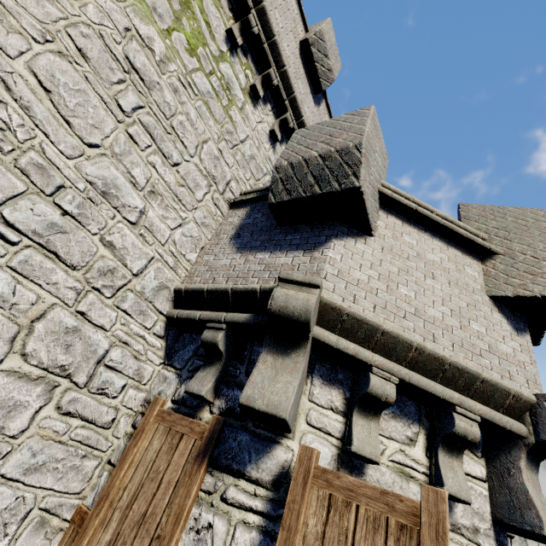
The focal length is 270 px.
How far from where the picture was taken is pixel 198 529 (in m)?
2.40

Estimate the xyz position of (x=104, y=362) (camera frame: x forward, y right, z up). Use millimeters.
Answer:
(3275, -2022, -1070)

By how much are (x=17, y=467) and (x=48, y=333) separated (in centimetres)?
124

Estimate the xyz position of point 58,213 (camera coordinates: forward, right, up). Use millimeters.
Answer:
(2926, -2299, 635)

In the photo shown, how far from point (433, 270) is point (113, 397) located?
456cm

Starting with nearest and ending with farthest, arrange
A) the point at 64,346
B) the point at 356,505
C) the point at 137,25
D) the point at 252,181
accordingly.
1. the point at 356,505
2. the point at 64,346
3. the point at 137,25
4. the point at 252,181

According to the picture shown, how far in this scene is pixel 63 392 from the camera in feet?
9.57

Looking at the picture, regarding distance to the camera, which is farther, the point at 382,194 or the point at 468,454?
the point at 382,194

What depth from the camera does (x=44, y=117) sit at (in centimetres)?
285

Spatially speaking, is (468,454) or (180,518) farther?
(468,454)

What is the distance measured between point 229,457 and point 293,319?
1.50 meters

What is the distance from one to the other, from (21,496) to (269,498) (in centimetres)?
237

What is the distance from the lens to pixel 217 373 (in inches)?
129

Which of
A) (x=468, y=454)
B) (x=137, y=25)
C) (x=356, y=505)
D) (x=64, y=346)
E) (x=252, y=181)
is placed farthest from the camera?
(x=252, y=181)

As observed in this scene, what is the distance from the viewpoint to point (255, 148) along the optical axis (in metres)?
6.13

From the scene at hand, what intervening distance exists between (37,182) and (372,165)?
13.0 ft

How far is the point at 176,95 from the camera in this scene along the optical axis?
4.30 meters

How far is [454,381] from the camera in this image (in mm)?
3197

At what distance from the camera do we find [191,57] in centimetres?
460

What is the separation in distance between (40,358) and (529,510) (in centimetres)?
523

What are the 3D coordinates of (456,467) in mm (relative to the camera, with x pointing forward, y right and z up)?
(2945, 1983, -2103)

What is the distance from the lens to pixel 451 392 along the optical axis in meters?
3.10
